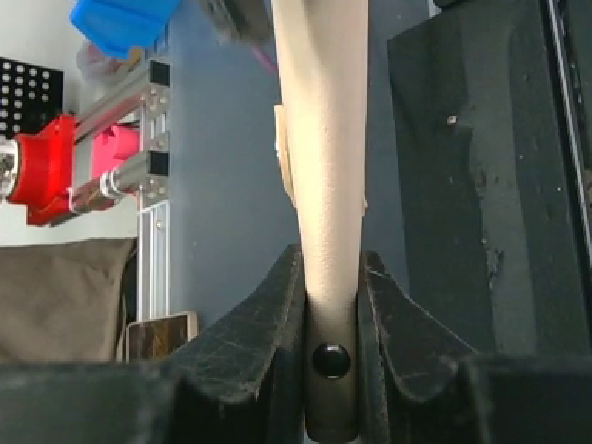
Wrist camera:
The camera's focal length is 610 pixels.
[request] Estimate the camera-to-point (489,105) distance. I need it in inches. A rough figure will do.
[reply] 16
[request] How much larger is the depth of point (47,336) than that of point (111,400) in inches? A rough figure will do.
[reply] 37
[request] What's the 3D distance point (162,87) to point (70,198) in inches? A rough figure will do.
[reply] 11
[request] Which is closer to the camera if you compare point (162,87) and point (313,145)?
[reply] point (313,145)
